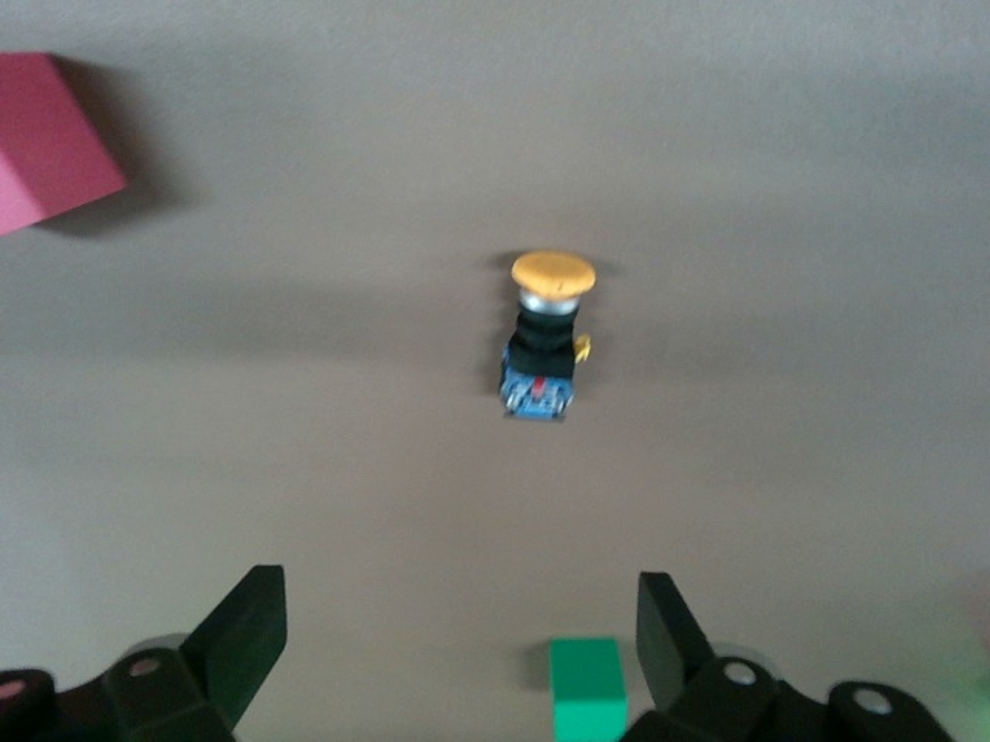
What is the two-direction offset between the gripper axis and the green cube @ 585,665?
Right by 7.0 cm, down by 16.3 cm
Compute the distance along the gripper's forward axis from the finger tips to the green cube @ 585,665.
24.3 cm
